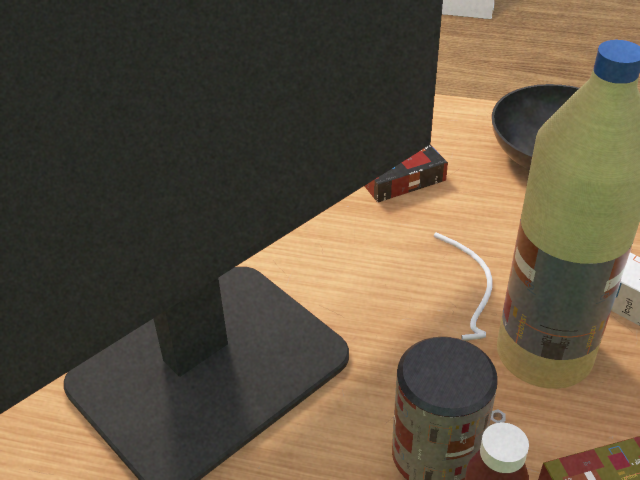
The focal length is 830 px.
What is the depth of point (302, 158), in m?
0.691
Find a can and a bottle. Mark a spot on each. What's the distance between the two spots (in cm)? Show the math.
Can: at (441, 408), depth: about 59.2 cm
Bottle: at (575, 226), depth: about 61.0 cm
Offset in the image plane: about 16.4 cm
Depth offset = 61.0 - 59.2 = 1.8 cm
Total distance = sqrt(offset in the image plane^2 + depth offset^2) = sqrt(16.4^2 + 1.8^2) = 16.5 cm
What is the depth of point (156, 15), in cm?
51.8
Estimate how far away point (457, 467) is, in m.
0.639
